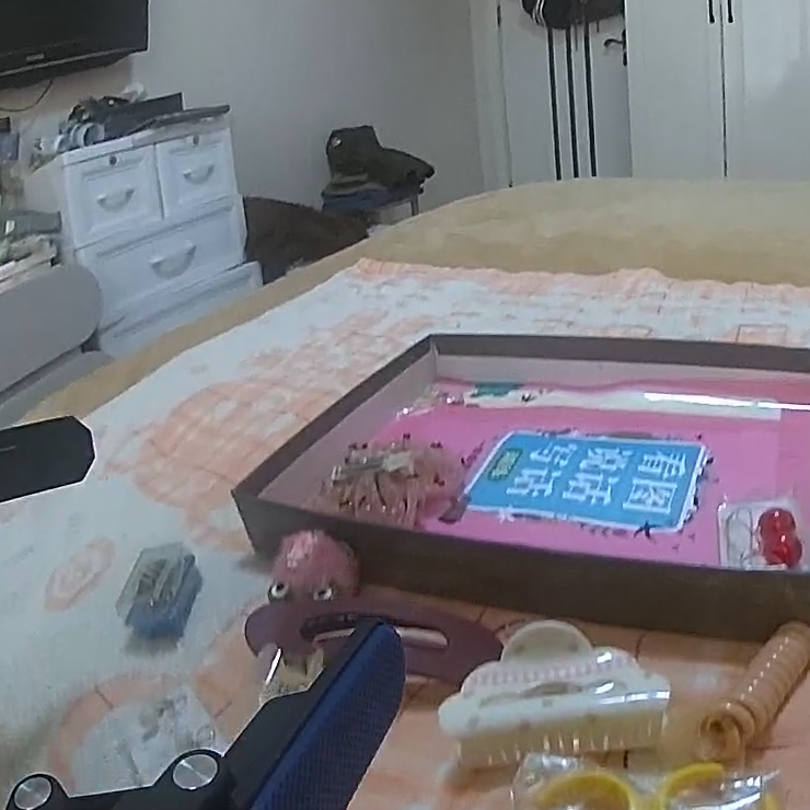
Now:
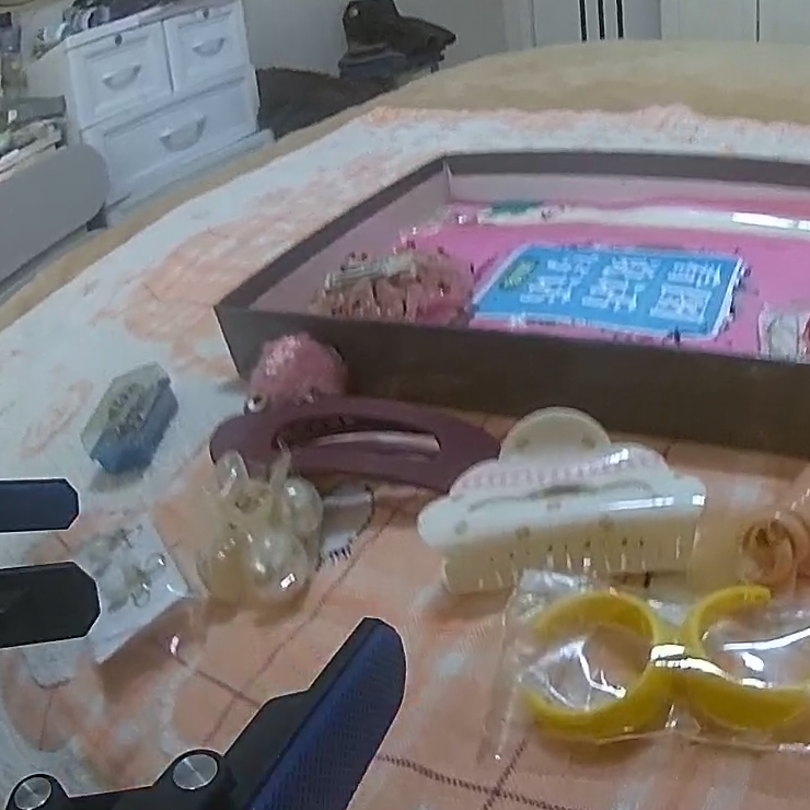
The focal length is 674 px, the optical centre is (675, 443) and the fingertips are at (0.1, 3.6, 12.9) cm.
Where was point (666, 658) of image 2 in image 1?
out of view
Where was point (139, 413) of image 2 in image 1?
[170, 588]
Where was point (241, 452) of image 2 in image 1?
[278, 645]
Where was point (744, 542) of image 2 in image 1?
[702, 728]
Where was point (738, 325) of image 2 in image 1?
[700, 517]
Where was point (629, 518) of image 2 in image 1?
[609, 712]
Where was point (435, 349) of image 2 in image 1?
[436, 549]
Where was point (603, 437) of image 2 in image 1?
[585, 643]
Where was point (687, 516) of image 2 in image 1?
[656, 707]
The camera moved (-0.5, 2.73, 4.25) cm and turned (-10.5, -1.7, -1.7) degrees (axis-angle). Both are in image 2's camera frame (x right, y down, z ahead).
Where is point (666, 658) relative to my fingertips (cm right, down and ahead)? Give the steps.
Same point in image 1: out of view, so can't triangulate
Depth by eye: about 13.9 cm
Right of the camera: about -0.2 cm
Down from the camera: about 4.6 cm
Offset = (right, down, depth) - fingertips = (-0.2, 4.6, 13.9) - (0.1, 3.6, 12.9) = (-0.3, 1.0, 1.0) cm
Is that point where the fingertips would close? maybe
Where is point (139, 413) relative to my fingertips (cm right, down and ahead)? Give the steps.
Same point in image 1: (170, 588)
Lens distortion: too large to triangulate
Depth by eye: about 21.4 cm
Right of the camera: about -22.3 cm
Down from the camera: about -1.3 cm
Offset = (right, down, depth) - fingertips = (-22.3, -1.3, 21.4) - (0.1, 3.6, 12.9) = (-22.4, -4.9, 8.5) cm
Is that point where the fingertips would close? no
